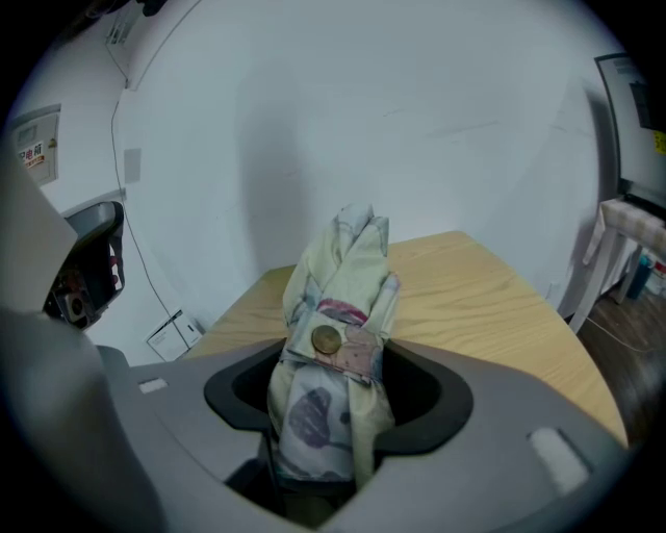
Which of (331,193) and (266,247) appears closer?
(331,193)

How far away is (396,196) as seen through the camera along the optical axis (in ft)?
1.096

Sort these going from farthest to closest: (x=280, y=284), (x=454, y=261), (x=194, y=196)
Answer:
(x=194, y=196)
(x=280, y=284)
(x=454, y=261)

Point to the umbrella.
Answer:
(339, 302)

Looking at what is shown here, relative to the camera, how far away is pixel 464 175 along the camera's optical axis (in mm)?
268

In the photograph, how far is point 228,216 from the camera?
46.5cm

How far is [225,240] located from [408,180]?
62.1 cm

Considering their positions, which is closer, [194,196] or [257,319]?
[257,319]

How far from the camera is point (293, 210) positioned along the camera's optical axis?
1.343 feet

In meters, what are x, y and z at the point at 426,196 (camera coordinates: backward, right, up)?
(-0.316, 0.209, 0.154)

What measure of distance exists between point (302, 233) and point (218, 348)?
344mm

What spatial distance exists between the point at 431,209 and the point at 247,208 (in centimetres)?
51.4

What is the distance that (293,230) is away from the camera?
1.434 feet

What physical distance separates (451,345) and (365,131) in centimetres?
40.6

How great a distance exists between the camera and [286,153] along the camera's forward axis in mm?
341

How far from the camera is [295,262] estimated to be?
490mm

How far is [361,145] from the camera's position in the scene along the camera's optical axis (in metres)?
0.299

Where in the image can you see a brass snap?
(326,339)

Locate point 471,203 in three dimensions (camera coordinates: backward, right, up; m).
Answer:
(-0.290, 0.324, 0.142)

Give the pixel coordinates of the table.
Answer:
[488, 302]
